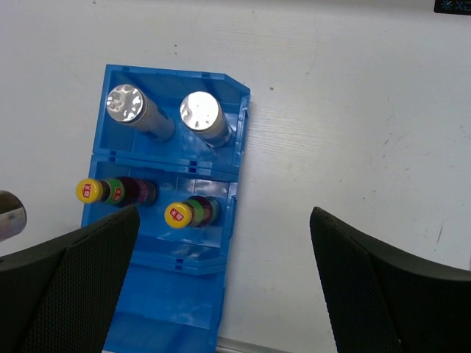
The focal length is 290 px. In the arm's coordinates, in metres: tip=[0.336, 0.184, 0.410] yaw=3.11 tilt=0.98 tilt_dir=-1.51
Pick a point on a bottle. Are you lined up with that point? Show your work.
Bottle: pixel (123, 190)
Where the gripper would land, going straight down: (259, 208)
Offset right in the image ≈ -0.201 m
Offset up in the image ≈ 0.026 m
Image right, in the arm's axes = (cos(yaw), sin(yaw)) = (cos(3.11), sin(3.11)) = (-1.000, 0.032)
Image up, in the arm's axes = (-sin(yaw), cos(yaw)) = (-0.032, -1.000)
Move = offset right × image right + offset up × image up = -0.201 × (-1.000, 0.032) + 0.026 × (-0.032, -1.000) = (0.200, -0.032) m
Target = tip + move = (0.336, 0.184) + (0.200, -0.032) = (0.536, 0.152) m
Distance to move = √(0.200² + (-0.032)²) = 0.203 m
Lined up (within 0.02 m)? 0.203 ≥ 0.02, so no
